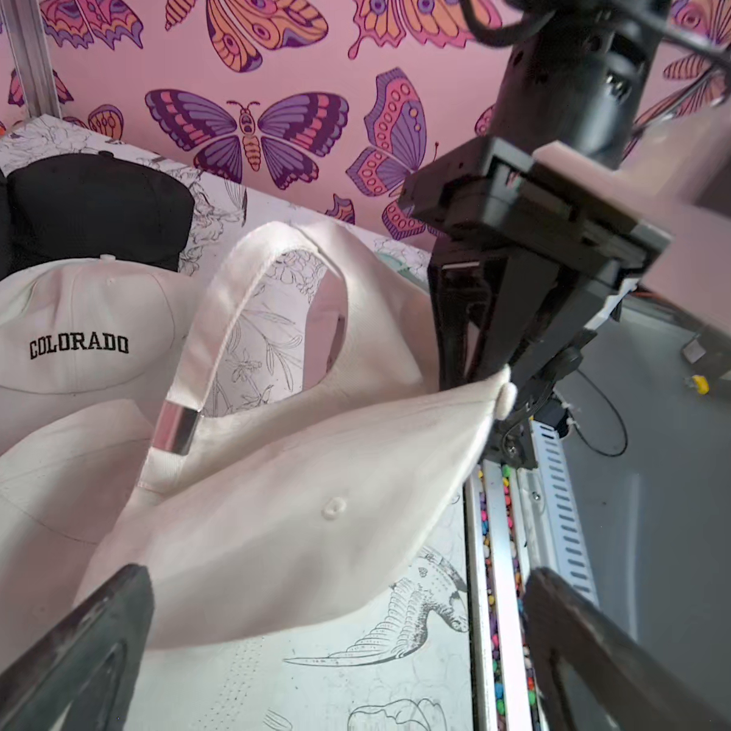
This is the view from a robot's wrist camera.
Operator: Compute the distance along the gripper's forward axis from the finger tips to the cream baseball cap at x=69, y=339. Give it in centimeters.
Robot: 26.8
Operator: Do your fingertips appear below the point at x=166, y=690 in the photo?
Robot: no
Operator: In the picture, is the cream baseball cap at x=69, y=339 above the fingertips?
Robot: yes
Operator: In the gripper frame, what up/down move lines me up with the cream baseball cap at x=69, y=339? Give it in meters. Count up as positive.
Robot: -0.062
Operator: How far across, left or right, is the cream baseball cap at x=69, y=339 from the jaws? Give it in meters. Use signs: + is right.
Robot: -0.238
